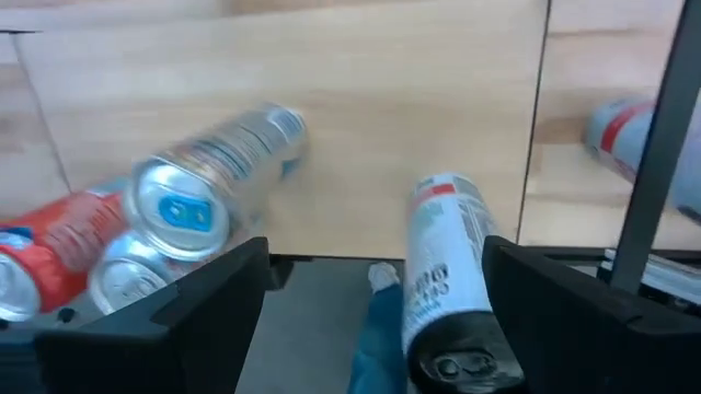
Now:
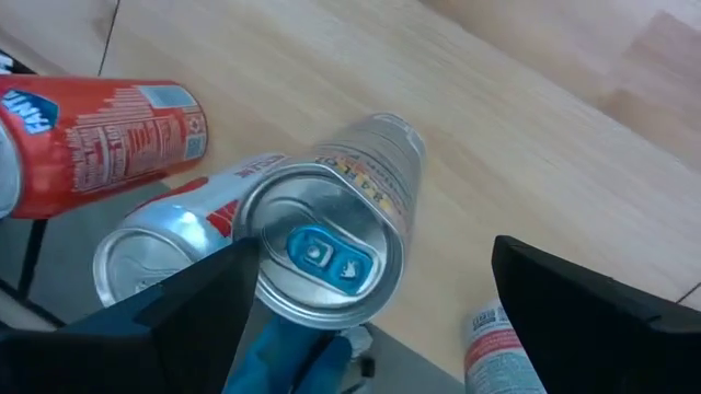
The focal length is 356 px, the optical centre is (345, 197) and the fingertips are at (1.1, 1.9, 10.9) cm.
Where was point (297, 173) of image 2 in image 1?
[144, 166]
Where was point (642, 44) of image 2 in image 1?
out of view
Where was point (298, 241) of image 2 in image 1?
[166, 209]
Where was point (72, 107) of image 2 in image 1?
[41, 223]
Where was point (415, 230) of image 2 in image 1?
[315, 165]
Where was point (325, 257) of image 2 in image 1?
[184, 213]
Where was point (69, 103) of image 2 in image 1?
[38, 222]
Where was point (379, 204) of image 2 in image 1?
[197, 169]
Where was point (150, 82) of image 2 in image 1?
[94, 183]
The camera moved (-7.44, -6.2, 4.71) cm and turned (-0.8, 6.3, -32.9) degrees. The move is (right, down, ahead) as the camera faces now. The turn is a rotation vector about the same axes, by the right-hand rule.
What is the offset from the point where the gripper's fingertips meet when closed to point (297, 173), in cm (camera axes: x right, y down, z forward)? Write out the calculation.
Match in image 1: (144, 166)
Lens distortion: small
Corrected for the turn = (144, 166) rotated by (0.8, -6.3, 32.9) degrees = (146, 36)
Disparity in x = 146 - 297 = -151 px
Pixels from centre = 146 - 345 = -199 px
Depth = (focal length * move right - pixels from centre * move ahead) / disparity = (356 * (-7.44) - (-199) * 4.71) / (-151) = (-2648.64 - (-937.29)) / (-151) = -1711.35 / (-151) = 11.3 cm
Right of the camera = (x - centre x) * depth / focal length = (297 - 345) * 11.3 / 356 = -1.5 cm
Down from the camera = (y - centre y) * depth / focal length = (173 - 197) * 11.3 / 356 = -0.8 cm
Offset = (right, down, depth) - fingertips = (-1.5, -0.8, 11.3) - (1.1, 1.9, 10.9) = (-2.6, -2.7, 0.4) cm
If I closed now, would that point be between the fingertips? no
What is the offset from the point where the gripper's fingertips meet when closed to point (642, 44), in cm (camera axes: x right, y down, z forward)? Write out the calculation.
Match in image 1: out of view, so can't triangulate
Depth: about 21.6 cm
Right of the camera: about 18.3 cm
Down from the camera: about -9.4 cm
Offset = (right, down, depth) - fingertips = (18.3, -9.4, 21.6) - (1.1, 1.9, 10.9) = (17.2, -11.3, 10.7) cm
If I closed now, would that point be between the fingertips? no
